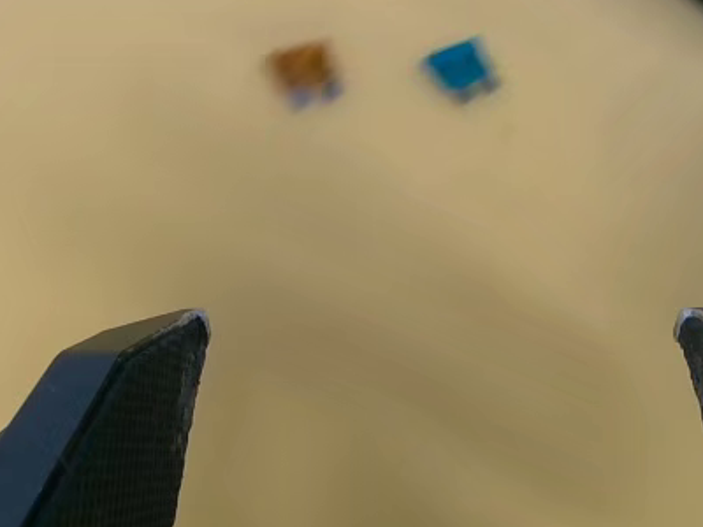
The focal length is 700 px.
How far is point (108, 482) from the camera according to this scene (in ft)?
0.225

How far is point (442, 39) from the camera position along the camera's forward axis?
0.721 ft

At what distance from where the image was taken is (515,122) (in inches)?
8.16

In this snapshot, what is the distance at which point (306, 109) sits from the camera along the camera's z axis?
0.202 meters

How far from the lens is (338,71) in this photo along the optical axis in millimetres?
209

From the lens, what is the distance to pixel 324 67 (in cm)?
20.9

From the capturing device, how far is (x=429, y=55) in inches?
8.49

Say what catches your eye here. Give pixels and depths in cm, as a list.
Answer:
- brown fuse (303, 74): 20.7 cm
- teal fuse (459, 65): 21.1 cm

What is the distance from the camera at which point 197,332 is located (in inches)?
3.95
